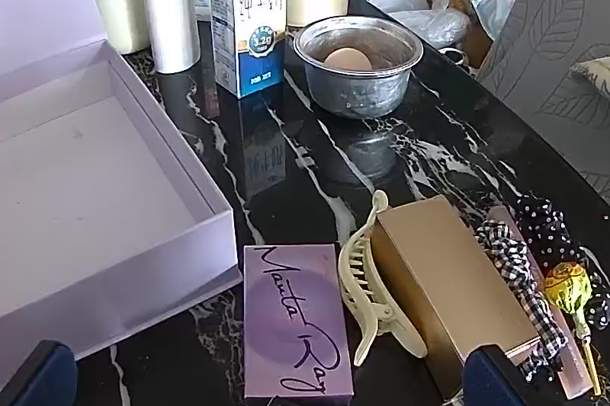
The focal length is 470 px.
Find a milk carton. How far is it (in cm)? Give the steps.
Pixel: (248, 30)
Edge pixels: (210, 21), (286, 21)
Size in the image = 286 - 210 = 76 px
Actual size: about 6.0 cm
Distance = focal length * actual size / size in the image = 470 * 6.0 / 76 = 37.1 cm
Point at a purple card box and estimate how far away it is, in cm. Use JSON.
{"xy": [296, 323], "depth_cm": 22.4}
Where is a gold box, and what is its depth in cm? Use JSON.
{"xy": [451, 285], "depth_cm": 21.1}
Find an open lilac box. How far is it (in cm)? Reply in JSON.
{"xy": [24, 212], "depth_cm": 29.5}
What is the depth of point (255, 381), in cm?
20.3
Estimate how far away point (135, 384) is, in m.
0.220
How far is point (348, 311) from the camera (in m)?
0.249
